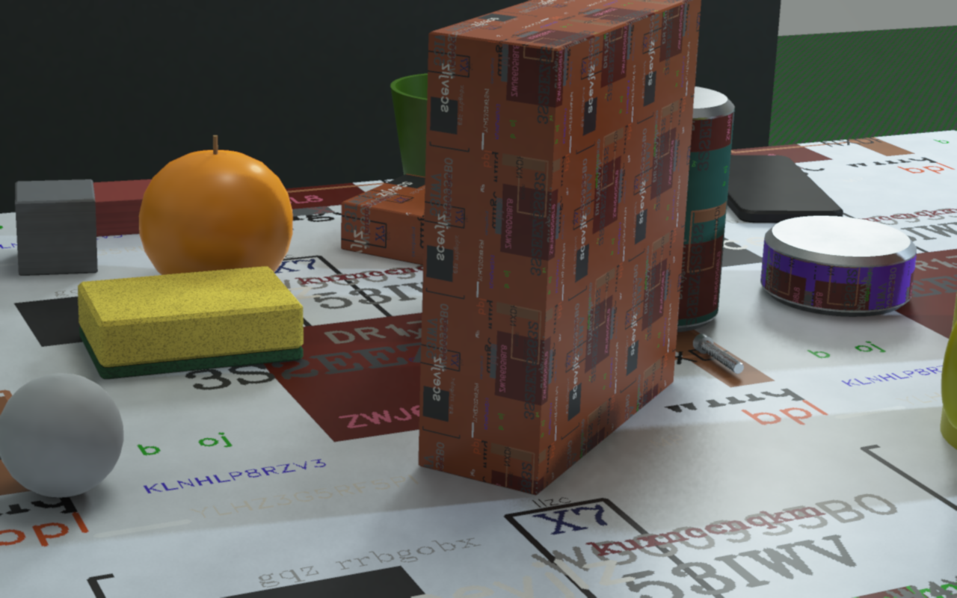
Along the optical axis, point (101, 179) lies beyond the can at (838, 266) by 446 millimeters.
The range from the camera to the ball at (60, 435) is 744 millimeters.
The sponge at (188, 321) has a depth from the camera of 902 millimeters.
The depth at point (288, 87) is 1495 millimeters.
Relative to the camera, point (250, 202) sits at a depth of 984 millimeters.
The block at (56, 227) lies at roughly 1034 millimeters from the camera.
